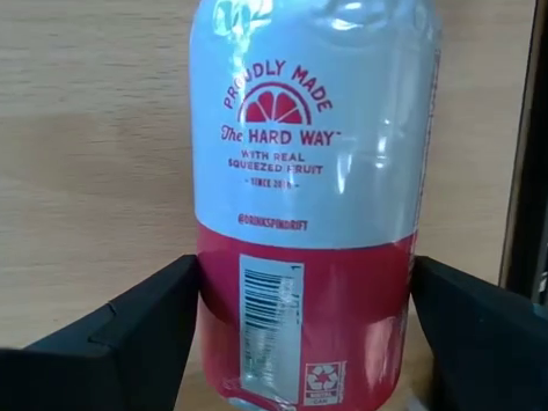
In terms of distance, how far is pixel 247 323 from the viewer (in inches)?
3.47

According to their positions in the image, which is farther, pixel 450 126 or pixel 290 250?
pixel 450 126

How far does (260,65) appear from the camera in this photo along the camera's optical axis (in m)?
0.076

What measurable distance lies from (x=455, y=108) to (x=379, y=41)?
9.6 cm

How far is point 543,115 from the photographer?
0.215 m

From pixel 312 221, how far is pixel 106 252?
0.283 feet

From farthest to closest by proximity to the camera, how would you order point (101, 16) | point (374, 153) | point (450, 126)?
1. point (450, 126)
2. point (101, 16)
3. point (374, 153)

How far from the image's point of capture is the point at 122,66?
0.117 m

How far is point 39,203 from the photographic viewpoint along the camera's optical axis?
12.2 cm

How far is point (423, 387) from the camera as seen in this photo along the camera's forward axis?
0.847ft

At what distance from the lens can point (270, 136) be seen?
78 millimetres

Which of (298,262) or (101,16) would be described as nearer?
(298,262)

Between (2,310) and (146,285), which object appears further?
(2,310)

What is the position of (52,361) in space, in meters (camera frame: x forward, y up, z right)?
(0.045, -0.019, -0.027)

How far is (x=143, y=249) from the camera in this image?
13.6 centimetres

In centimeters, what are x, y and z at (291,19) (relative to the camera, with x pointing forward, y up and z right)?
(7.2, 3.6, 0.3)

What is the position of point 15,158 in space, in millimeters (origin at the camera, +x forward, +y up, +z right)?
(117, 15, -80)

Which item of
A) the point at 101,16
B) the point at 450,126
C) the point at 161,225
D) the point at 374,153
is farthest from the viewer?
the point at 450,126

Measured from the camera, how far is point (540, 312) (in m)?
0.070

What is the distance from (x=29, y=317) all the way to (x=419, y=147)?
138mm

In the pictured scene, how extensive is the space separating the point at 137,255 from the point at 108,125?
0.046 meters

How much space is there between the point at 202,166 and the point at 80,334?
0.145 feet
